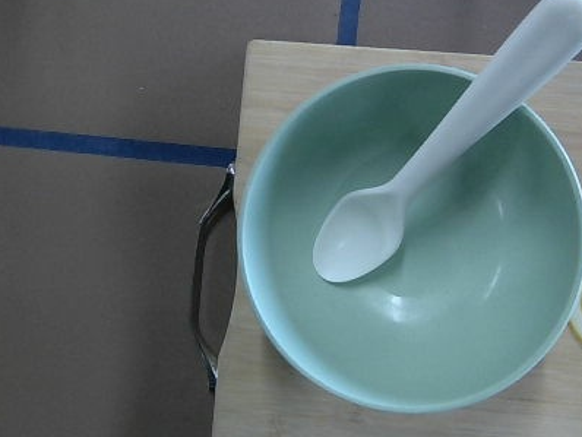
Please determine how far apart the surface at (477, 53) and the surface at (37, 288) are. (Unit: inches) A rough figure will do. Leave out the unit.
10
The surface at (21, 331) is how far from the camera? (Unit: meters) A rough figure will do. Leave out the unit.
0.38
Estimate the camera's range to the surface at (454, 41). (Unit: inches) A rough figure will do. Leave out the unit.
13
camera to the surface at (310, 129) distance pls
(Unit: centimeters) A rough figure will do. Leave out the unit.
28
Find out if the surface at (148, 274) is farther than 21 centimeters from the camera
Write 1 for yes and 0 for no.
1
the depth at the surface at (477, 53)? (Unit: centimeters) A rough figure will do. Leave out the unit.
34
